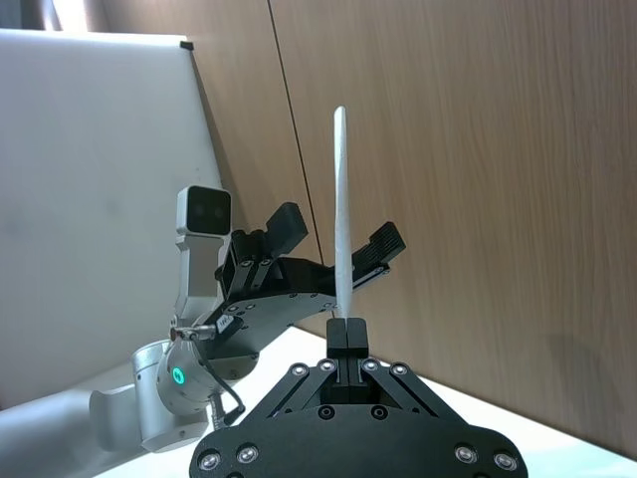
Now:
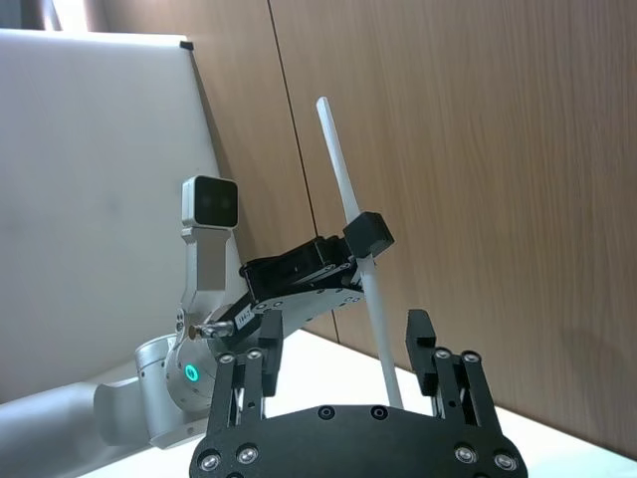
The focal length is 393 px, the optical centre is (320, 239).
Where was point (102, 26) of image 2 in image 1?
[102, 26]
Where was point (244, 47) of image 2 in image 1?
[244, 47]
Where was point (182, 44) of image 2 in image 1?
[182, 44]
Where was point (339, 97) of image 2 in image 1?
[340, 96]
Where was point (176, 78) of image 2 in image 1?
[176, 78]
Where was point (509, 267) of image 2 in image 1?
[508, 266]
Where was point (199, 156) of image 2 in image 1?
[198, 156]
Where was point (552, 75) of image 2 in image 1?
[552, 74]
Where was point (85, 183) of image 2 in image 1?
[85, 183]
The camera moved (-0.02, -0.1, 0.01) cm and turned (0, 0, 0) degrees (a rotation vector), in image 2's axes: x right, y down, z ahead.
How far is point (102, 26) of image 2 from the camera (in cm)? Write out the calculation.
In image 1: (102, 26)
Lens distortion: small
Corrected for the turn = (102, 26) rotated by (0, 0, 0) degrees = (102, 26)
Shift in x = 102 - 102 = 0 px, too small to triangulate
Estimated depth ~ 143.1 cm
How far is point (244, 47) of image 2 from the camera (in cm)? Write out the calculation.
In image 1: (244, 47)
Lens distortion: small
Corrected for the turn = (244, 47) rotated by (0, 0, 0) degrees = (244, 47)
Shift in x = 244 - 244 = 0 px, too small to triangulate
Estimated depth ~ 73.0 cm
